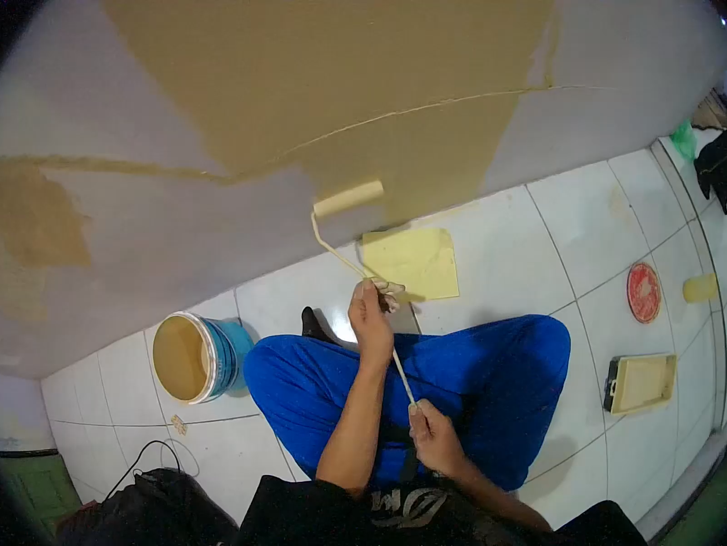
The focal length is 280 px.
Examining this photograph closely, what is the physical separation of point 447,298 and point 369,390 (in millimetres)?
305

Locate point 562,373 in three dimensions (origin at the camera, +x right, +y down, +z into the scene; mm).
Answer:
(378, 196, 406)

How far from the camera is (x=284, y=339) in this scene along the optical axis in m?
0.432

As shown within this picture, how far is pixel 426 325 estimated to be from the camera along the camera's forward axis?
1.940 feet

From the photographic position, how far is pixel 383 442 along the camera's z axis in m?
0.419

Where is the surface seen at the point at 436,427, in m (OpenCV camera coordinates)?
(0.100, 0.220, 0.341)

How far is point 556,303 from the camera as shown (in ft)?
1.822

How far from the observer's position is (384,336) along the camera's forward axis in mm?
381

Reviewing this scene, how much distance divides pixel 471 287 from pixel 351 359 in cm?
31.0

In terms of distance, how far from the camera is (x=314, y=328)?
0.572 m

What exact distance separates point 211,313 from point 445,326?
593mm

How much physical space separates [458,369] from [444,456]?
180 millimetres

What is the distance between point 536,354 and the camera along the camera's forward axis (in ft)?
1.412

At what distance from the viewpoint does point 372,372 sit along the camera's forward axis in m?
0.373

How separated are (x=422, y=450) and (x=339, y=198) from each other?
1.309ft

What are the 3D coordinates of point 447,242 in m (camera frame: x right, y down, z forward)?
(0.191, -0.069, 0.614)

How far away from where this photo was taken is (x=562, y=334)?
1.402 ft

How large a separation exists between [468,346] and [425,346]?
0.083 m
